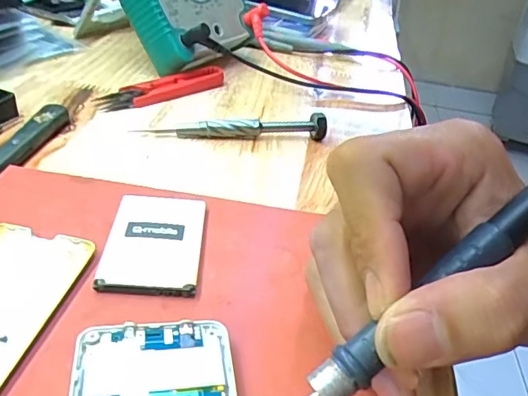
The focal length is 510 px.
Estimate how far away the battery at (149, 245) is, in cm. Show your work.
Edge pixels: (104, 246), (201, 245)
True size across the line of sight ≈ 4.3 cm
Apparent size = √((201 − 104)² + (246 − 245)²) = 97 px
Depth = focal length × true size / apparent size = 510 × 4.3 / 97 = 22.6 cm
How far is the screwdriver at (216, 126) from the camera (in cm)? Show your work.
Edge pixels: (129, 131), (326, 131)
True size across the line of sight ≈ 12.7 cm
Apparent size = 326 − 129 = 197 px
Depth = focal length × true size / apparent size = 510 × 12.7 / 197 = 32.9 cm
